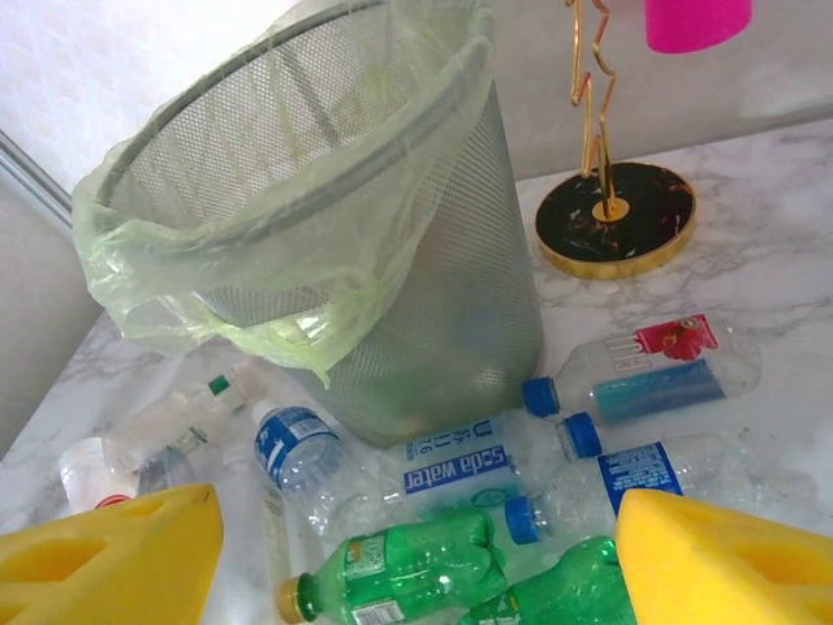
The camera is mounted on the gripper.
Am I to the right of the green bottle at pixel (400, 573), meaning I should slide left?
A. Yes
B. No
A.
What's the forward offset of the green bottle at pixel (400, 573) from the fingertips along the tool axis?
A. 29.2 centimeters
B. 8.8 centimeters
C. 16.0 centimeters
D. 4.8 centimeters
C.
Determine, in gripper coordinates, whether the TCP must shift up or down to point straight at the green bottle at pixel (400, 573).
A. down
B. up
A.
